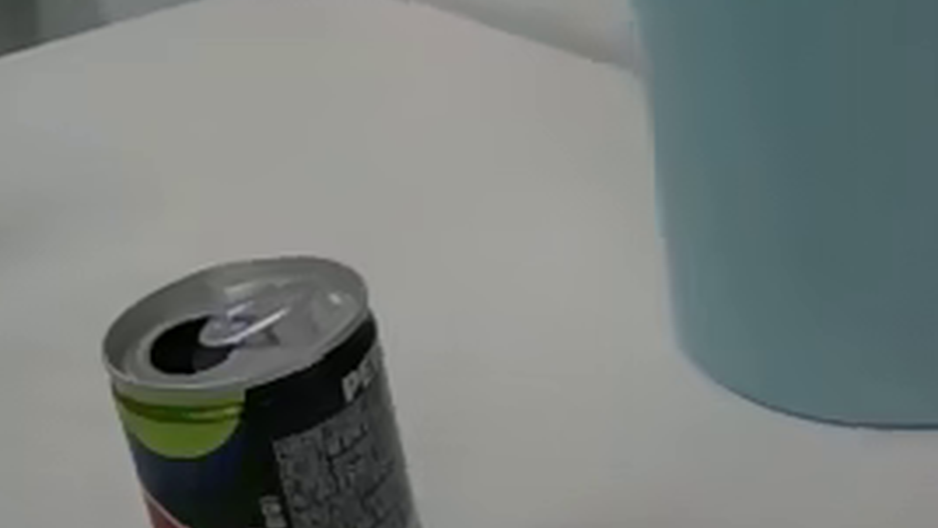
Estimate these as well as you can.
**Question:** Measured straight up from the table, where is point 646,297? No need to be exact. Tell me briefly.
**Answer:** It's 0 centimetres up.

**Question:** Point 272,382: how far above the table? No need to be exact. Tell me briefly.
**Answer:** It's 10 centimetres up.

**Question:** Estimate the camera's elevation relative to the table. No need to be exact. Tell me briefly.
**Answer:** The camera is at 22 centimetres.

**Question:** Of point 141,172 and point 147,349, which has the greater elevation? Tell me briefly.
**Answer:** Point 147,349 is higher.

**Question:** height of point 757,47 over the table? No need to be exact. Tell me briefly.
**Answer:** Its height is 11 centimetres.

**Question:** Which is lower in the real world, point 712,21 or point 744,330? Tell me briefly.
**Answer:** It's point 744,330.

